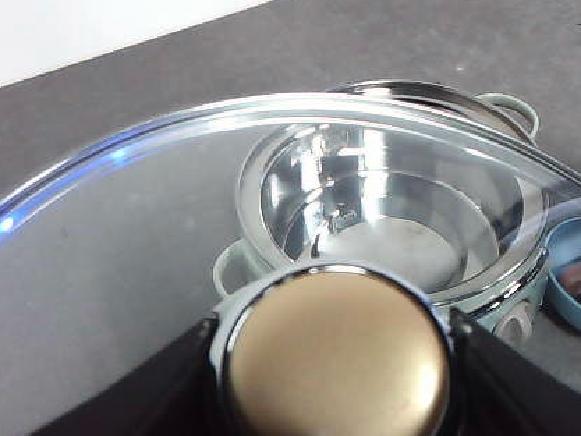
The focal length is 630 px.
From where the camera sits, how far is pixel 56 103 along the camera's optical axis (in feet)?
2.628

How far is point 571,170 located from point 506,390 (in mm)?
123

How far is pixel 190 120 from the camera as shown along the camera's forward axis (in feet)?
0.640

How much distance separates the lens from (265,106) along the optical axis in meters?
0.198

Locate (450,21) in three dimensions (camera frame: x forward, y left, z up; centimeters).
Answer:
(83.1, -21.4, 26.4)

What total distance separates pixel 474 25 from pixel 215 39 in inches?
13.68

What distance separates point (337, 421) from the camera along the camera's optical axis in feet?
0.312

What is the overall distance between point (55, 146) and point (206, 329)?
68.5 centimetres

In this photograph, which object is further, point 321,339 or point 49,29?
point 49,29

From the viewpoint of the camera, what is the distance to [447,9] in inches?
33.53

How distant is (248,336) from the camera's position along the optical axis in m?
0.104

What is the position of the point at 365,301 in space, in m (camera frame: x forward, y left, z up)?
(0.106, -0.013, -0.014)

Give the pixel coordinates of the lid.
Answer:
(156, 244)

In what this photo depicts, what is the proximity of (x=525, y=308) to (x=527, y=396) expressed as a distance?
0.370m

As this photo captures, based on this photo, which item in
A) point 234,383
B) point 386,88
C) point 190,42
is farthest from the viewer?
point 190,42

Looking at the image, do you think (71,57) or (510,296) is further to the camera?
(71,57)

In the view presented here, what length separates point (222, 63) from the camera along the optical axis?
823 mm

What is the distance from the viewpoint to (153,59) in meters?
0.846
